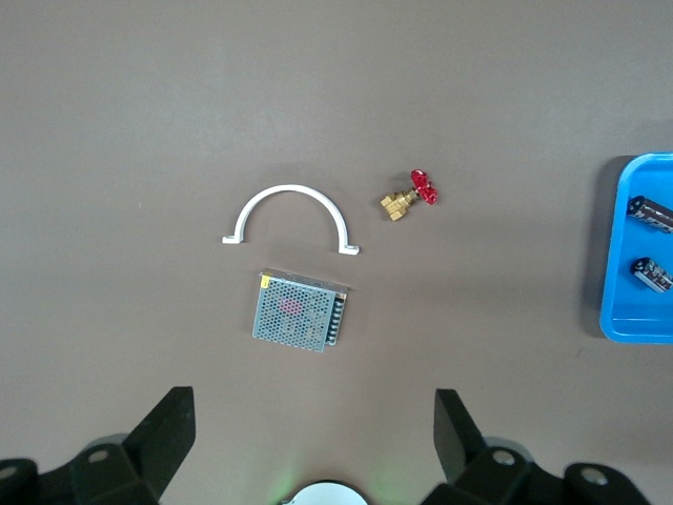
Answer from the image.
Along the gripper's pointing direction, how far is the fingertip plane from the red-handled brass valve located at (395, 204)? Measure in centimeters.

41.2 centimeters

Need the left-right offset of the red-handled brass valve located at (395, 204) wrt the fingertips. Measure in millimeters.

87 millimeters right

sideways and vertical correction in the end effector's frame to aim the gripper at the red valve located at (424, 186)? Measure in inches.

4.8 inches right, 4.8 inches up

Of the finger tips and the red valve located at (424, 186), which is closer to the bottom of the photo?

the finger tips

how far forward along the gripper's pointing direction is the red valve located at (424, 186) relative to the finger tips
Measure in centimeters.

39.1 centimeters

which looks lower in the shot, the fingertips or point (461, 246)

the fingertips

